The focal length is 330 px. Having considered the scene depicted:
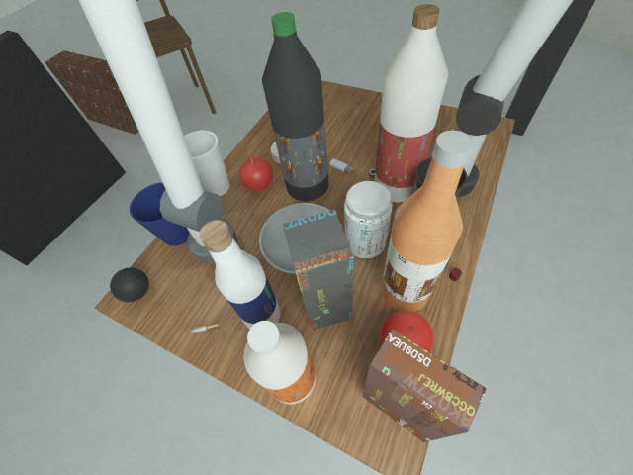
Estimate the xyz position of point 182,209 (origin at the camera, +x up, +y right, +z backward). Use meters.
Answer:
(0.042, -0.198, -0.488)

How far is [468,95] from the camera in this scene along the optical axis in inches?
19.34

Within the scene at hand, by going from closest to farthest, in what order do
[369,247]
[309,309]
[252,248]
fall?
[309,309] < [369,247] < [252,248]

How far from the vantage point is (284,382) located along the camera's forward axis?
1.122 ft

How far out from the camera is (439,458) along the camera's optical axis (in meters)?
1.06

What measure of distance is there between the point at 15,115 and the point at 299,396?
67.79 inches

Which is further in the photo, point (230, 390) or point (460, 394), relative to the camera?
point (230, 390)

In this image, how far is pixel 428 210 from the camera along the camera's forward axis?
13.23 inches

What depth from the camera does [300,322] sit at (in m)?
0.52

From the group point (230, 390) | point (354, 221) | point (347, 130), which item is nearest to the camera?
point (354, 221)

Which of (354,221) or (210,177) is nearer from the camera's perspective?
(354,221)

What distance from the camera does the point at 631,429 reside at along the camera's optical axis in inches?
41.86

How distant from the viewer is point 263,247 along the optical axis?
55.7 cm

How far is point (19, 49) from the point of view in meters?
1.32

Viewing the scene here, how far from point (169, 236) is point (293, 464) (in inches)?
36.19

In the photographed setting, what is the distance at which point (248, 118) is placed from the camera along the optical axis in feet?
7.02

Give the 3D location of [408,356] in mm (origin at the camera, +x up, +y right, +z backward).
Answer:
(-107, 83, -296)

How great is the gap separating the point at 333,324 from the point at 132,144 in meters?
2.10

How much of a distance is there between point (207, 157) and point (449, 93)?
200.9 cm

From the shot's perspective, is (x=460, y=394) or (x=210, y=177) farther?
(x=210, y=177)

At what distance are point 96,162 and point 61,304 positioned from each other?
2.462 feet

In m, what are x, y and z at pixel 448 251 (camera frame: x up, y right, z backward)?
(-0.016, 0.150, -0.374)

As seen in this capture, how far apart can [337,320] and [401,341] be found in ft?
0.67
